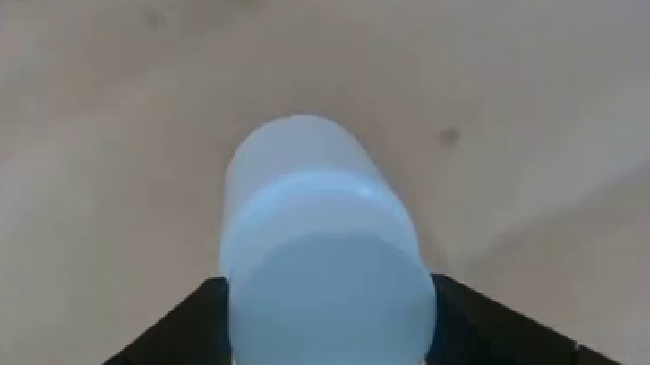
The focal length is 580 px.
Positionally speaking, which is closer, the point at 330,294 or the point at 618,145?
the point at 330,294

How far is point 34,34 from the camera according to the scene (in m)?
0.131

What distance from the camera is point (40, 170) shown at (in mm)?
141

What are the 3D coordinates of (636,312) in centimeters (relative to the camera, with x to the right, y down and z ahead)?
(9.5, 4.0, 18.7)

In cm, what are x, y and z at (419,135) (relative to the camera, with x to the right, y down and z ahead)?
(2.4, -1.2, 15.5)

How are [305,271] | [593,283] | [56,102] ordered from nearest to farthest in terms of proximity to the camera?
[305,271], [56,102], [593,283]

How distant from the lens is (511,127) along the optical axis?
0.521 ft

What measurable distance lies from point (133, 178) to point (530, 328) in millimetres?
103

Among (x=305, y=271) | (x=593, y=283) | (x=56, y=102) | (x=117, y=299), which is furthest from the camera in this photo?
(x=593, y=283)

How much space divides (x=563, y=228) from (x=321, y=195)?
0.359ft

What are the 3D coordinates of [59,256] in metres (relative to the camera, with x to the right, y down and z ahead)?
(-0.072, 0.020, 0.150)

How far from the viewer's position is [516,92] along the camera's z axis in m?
0.155

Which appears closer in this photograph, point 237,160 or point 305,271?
point 305,271

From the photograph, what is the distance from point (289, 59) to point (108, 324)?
0.090 m

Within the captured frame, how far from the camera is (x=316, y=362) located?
0.086 meters

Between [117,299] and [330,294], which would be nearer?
[330,294]

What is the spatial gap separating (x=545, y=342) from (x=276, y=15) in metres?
0.095

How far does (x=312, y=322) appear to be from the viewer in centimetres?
8.4

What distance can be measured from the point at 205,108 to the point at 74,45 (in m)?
0.034

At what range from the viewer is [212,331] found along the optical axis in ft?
0.274

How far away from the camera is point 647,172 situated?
170 millimetres

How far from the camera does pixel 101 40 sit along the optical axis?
134 mm

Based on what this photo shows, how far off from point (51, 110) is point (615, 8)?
14.2 cm
